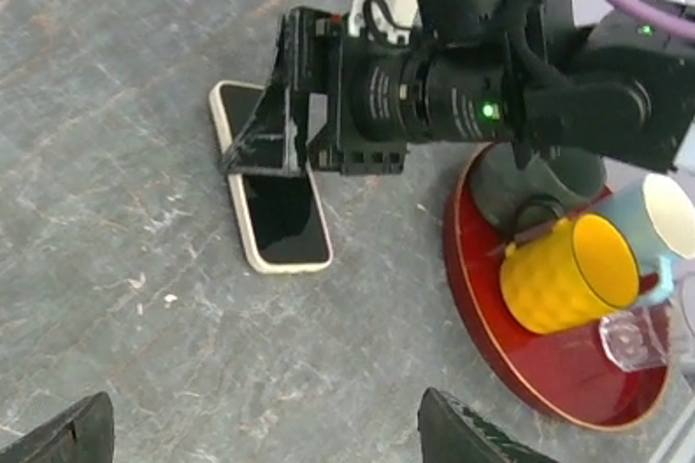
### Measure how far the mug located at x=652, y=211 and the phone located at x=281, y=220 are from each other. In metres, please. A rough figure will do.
about 0.33 metres

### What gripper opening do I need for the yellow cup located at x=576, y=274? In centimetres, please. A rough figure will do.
about 8 centimetres

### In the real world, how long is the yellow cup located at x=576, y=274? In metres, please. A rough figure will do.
about 0.11 metres

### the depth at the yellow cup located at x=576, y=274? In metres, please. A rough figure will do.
about 0.55 metres

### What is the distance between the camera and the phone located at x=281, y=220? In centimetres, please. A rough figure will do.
about 51 centimetres

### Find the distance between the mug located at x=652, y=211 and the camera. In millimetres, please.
about 587 millimetres

